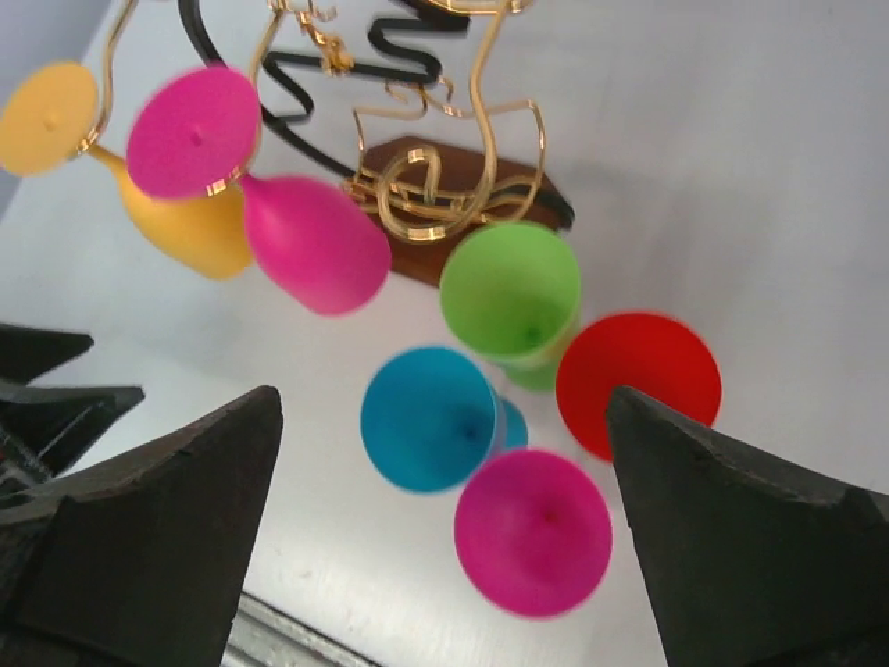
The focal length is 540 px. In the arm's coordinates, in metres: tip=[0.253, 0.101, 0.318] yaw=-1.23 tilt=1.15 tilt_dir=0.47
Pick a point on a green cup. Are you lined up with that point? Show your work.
Green cup: pixel (510, 281)
Spot straight below the gripper: (553, 439)
Error right in the picture ≈ -0.012 m
Error up in the picture ≈ 0.098 m
Picture right, in the arm's axes = (cos(yaw), sin(yaw)) = (cos(-1.23), sin(-1.23)) = (0.334, -0.942)
Picture up, in the arm's axes = (-sin(yaw), cos(yaw)) = (0.942, 0.334)
Move = error right · picture right + error up · picture up = -0.012 · (0.334, -0.942) + 0.098 · (0.942, 0.334) = (0.088, 0.044) m
Goal = tip + move = (0.253, 0.101) + (0.088, 0.044) = (0.341, 0.145) m
Distance to move = √(0.088² + 0.044²) = 0.098 m
Lined up (within 0.02 m)? 0.098 ≥ 0.02, so no
